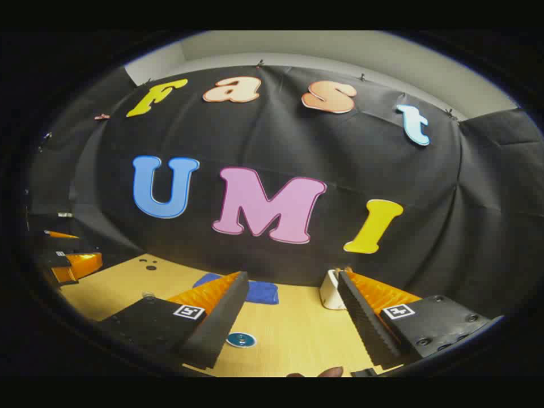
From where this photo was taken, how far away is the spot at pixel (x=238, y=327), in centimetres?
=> The camera is 42.9 cm from the spot at pixel (x=238, y=327).
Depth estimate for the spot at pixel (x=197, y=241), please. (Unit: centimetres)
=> Roughly 66.7 cm from the viewpoint.
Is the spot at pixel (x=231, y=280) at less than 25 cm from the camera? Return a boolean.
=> true
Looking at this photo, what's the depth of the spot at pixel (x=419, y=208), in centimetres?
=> Maybe 56.7 cm.
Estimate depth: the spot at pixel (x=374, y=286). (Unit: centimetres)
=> It's roughly 9.3 cm from the lens.
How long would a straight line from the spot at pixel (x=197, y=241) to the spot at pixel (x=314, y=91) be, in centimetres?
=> approx 82.4 cm
